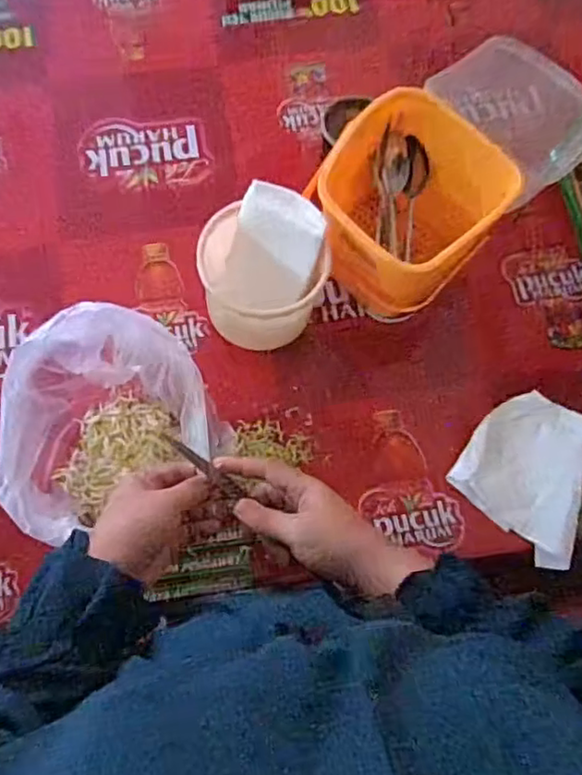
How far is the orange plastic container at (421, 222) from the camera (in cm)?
64.8
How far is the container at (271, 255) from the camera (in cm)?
64.2
